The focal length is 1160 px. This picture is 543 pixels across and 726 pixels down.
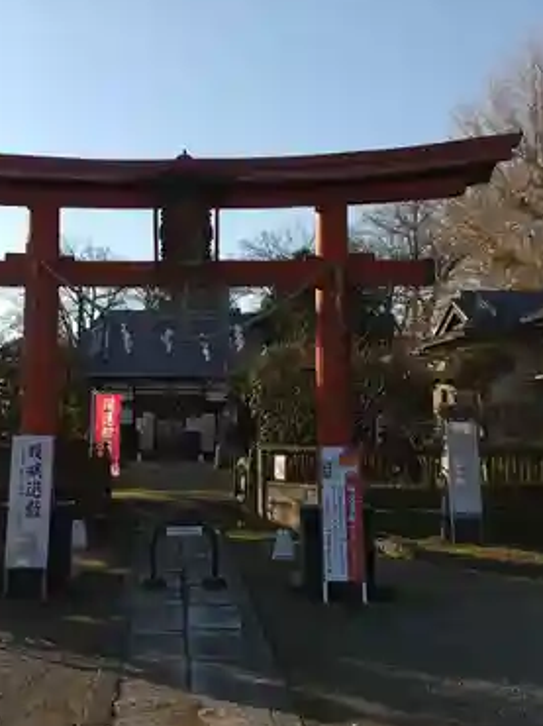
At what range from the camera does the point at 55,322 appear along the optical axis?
12.9 metres

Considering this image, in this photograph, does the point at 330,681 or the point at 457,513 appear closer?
the point at 330,681

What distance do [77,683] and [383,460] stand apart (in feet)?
48.3

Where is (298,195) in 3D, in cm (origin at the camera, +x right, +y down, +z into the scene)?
(30, -189, 1317)

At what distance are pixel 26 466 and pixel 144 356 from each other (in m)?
6.55

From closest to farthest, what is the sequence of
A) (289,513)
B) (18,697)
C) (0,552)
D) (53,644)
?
(18,697) < (53,644) < (0,552) < (289,513)

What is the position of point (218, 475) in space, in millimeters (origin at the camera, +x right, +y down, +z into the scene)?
(-1658, 3517, 36123)

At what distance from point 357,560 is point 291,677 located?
340 cm

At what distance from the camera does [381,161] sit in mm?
12786

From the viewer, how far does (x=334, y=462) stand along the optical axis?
12161 mm

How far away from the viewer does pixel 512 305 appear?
25904mm

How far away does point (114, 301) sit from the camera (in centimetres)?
3050

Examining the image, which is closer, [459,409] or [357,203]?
[357,203]

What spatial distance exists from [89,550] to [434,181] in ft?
26.6

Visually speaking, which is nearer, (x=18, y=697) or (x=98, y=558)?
(x=18, y=697)

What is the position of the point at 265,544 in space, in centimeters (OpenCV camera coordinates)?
(-10, 280, 1791)

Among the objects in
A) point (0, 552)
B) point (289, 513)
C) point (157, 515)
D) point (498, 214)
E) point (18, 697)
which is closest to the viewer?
point (18, 697)

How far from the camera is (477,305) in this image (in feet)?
86.2

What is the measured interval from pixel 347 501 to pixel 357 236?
3867 cm

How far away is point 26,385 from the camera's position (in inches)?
498

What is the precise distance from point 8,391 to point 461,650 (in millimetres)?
23206

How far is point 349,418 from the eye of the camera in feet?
42.5

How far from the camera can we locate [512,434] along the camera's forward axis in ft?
76.5
